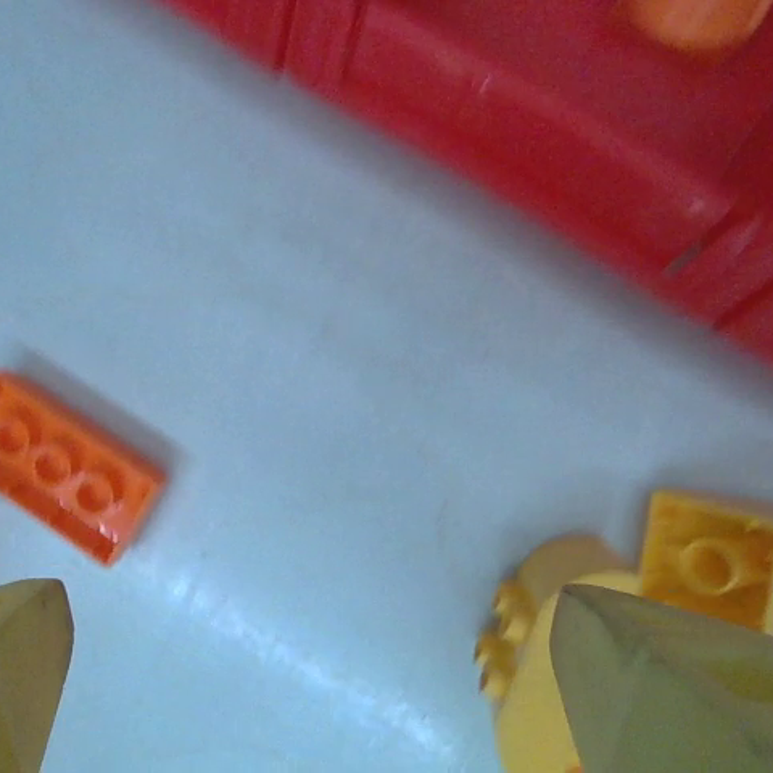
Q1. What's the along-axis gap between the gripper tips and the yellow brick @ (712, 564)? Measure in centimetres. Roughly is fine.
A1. 5

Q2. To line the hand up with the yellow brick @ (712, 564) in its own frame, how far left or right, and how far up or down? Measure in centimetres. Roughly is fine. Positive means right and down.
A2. [10, 4]

